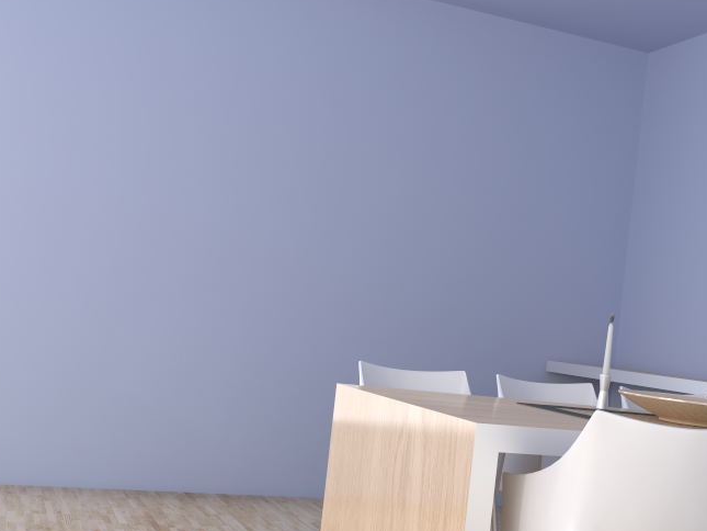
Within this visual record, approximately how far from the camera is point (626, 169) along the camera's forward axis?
573cm

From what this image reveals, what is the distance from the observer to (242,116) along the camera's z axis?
4921mm

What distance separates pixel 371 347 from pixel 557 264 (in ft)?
4.02

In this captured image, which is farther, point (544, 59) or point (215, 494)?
point (544, 59)

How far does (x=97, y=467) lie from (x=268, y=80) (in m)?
2.10

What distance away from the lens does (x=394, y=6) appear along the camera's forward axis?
5.22 meters

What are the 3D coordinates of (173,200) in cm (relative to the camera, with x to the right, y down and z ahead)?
(-88, -32, 479)

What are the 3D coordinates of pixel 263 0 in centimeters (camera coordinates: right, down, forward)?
(-45, -133, 497)

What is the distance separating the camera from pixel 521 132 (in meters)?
5.48

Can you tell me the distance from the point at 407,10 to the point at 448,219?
113 cm

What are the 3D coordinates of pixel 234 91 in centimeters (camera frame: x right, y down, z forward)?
(-60, -87, 491)

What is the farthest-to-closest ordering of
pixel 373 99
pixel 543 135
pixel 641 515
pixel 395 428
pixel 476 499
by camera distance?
pixel 543 135 → pixel 373 99 → pixel 395 428 → pixel 476 499 → pixel 641 515

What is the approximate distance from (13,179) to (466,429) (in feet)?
9.70

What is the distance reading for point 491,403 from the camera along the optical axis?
3.12 m

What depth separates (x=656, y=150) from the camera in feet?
18.4

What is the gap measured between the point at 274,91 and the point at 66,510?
2.27 meters

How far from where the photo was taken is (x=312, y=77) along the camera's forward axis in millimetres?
5057

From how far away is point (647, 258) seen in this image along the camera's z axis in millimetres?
5539

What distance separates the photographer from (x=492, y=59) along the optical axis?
543 cm

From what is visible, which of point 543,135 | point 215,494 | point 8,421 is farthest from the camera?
point 543,135

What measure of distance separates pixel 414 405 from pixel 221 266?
2.38 metres

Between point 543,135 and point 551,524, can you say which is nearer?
point 551,524

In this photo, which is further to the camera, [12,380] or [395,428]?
[12,380]
